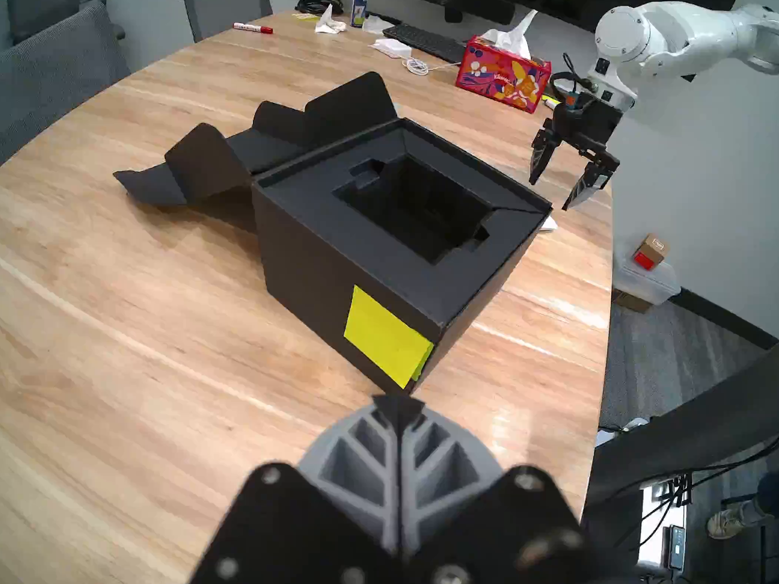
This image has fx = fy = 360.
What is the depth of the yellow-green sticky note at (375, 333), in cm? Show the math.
Actual size ≈ 8.3 cm
Edge pixels: (348, 313), (421, 368)
Size in the image = sqrt((421 - 348)^2 + (368 - 313)^2) = 91 px
Depth = focal length * actual size / size in the image = 360 * 8.3 / 91 = 32.8 cm
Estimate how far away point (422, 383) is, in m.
0.40
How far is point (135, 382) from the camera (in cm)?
33.0
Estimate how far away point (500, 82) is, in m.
0.89
